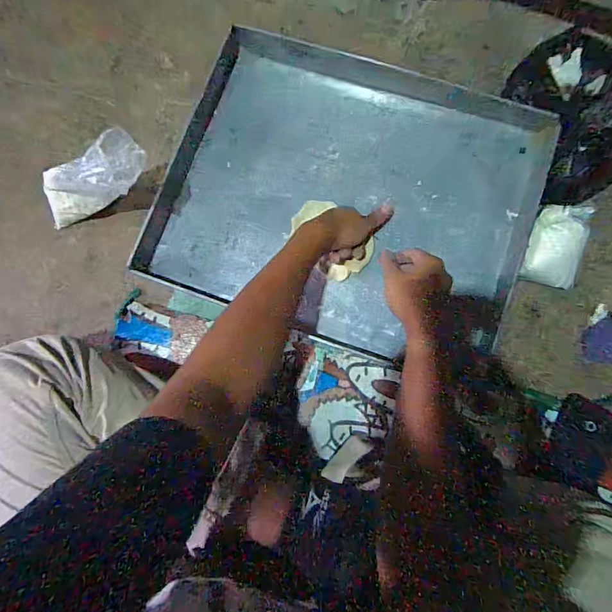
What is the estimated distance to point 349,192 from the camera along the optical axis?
61.1 cm

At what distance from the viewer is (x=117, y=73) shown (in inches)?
25.66

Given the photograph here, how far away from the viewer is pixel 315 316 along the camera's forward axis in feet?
1.88

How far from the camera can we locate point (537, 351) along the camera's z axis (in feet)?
1.81

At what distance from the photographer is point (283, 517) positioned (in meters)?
0.43

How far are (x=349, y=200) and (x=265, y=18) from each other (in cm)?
34.4

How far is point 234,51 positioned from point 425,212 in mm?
379

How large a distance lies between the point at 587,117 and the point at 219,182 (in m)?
0.54

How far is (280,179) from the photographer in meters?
0.62

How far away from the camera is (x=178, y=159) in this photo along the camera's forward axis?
23.49 inches

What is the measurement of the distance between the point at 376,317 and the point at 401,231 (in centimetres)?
13.9

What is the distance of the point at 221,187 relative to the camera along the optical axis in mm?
613

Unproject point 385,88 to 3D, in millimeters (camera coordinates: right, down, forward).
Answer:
(124, -342, 620)

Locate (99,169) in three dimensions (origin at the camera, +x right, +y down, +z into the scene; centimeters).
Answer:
(-25.3, -16.8, 48.4)

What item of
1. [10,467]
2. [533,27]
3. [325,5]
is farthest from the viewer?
[325,5]

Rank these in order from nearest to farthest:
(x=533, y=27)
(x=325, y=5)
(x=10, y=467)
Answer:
(x=10, y=467) < (x=533, y=27) < (x=325, y=5)

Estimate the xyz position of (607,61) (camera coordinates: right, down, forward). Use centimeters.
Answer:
(39.9, -32.3, 52.3)

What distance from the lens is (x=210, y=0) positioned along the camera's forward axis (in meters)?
0.66

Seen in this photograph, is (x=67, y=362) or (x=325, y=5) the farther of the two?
(x=325, y=5)

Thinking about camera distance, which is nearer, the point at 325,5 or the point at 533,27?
the point at 533,27

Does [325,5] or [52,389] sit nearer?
[52,389]

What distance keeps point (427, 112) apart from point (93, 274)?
0.58 metres

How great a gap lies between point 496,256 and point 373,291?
18.1cm
